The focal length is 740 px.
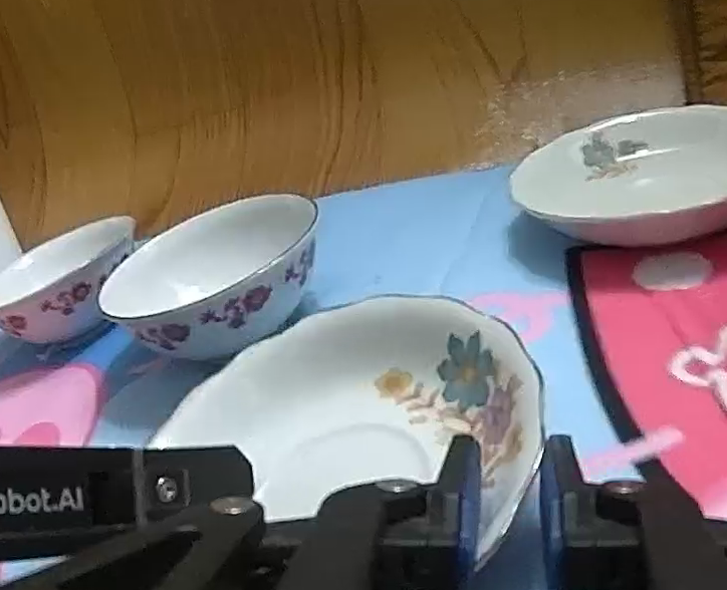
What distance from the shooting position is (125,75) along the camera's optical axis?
472 mm

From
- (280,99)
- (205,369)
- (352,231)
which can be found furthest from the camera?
(280,99)

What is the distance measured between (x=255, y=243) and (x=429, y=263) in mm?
72

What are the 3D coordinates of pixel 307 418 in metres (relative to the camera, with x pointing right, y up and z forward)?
(-0.015, -0.033, 0.198)

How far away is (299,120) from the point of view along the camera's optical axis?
1.458 feet

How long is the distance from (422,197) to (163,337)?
0.523ft

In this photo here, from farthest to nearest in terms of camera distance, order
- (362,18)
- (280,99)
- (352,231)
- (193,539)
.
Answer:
(280,99) → (362,18) → (352,231) → (193,539)

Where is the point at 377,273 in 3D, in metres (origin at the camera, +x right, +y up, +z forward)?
(0.005, 0.009, 0.304)

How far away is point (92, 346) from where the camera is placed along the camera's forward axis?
13.24 inches

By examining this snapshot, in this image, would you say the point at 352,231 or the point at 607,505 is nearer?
the point at 607,505

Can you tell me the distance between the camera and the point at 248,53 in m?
0.441

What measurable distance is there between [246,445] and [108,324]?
7.32 inches

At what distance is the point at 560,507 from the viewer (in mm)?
101

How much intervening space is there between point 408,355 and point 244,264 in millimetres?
135

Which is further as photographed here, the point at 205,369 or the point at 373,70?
the point at 373,70

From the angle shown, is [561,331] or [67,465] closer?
[67,465]

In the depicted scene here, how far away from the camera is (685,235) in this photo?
23.3cm

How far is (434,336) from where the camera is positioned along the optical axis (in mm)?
186

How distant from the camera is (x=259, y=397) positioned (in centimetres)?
20.0

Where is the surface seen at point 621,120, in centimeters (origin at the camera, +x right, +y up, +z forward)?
(11.3, 7.8, 31.5)

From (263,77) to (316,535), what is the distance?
15.69 inches

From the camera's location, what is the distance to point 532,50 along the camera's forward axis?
391 millimetres

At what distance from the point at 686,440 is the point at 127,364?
227mm
